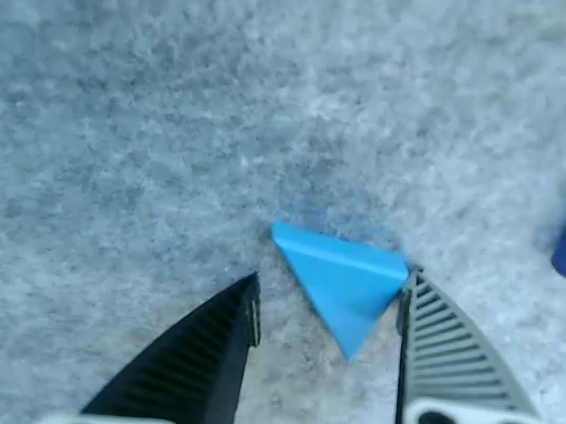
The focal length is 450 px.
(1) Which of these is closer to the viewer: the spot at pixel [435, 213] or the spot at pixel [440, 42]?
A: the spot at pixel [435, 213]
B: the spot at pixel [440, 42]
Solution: B: the spot at pixel [440, 42]
